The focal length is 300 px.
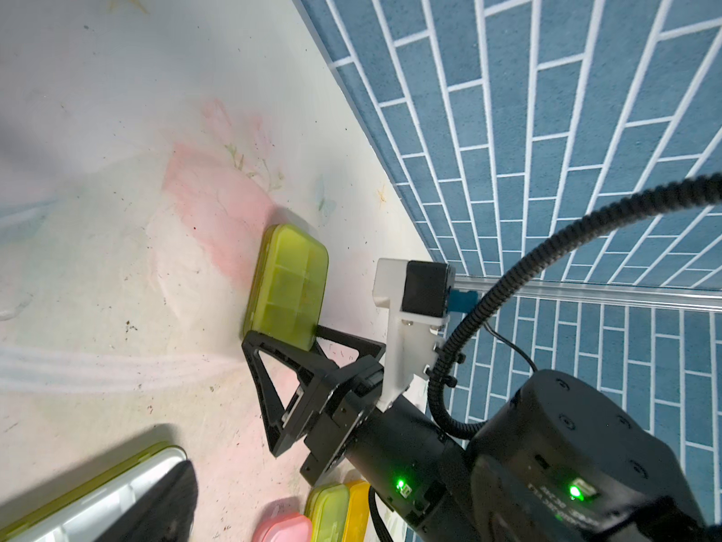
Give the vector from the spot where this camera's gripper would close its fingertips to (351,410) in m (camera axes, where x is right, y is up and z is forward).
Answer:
(0.003, -0.009, 0.055)

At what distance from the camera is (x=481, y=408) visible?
0.758 m

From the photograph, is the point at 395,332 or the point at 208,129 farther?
the point at 208,129

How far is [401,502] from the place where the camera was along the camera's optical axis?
14.5 centimetres

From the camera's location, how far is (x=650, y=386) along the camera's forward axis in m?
0.662

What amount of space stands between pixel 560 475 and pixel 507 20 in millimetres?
324

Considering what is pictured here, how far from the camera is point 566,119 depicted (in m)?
0.364

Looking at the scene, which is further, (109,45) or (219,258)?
(219,258)

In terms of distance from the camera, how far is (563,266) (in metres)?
0.689

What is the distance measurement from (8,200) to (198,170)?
0.092 m

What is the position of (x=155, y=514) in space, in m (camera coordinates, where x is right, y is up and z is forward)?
(-0.048, -0.053, 0.063)

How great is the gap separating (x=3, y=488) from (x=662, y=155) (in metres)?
0.599

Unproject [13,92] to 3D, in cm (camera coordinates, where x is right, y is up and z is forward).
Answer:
(-14.4, 6.9, 11.8)

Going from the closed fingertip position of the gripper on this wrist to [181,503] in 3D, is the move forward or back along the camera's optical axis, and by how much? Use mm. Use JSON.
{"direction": "back", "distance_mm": 18}

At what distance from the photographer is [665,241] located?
532 mm

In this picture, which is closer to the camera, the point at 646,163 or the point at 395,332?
the point at 395,332

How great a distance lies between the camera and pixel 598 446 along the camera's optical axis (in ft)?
0.372

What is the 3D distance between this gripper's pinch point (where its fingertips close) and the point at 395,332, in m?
0.071

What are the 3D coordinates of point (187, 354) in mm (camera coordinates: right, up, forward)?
(-115, -52, 188)

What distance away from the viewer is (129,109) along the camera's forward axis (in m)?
0.155

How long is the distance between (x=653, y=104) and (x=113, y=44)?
445 millimetres

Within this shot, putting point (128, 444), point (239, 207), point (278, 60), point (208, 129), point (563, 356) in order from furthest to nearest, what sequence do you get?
point (563, 356)
point (278, 60)
point (239, 207)
point (208, 129)
point (128, 444)

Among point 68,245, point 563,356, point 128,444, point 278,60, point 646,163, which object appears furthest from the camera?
point 563,356

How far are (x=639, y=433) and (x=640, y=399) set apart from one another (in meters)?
0.726

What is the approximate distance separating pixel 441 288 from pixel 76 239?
0.177m

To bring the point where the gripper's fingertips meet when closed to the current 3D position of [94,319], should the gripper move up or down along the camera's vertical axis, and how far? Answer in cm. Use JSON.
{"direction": "up", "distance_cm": 3.3}

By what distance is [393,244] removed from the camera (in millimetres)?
487
